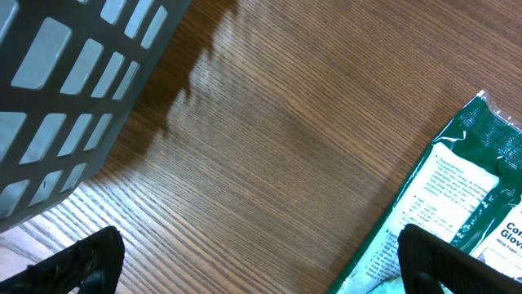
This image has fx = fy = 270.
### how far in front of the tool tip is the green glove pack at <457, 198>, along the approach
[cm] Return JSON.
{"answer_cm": 8.8}

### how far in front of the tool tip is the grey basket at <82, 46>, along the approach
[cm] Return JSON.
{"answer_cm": 6.2}

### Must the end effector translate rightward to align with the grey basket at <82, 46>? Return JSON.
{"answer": false}

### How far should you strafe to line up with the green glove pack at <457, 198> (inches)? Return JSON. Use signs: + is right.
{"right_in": 5.8}

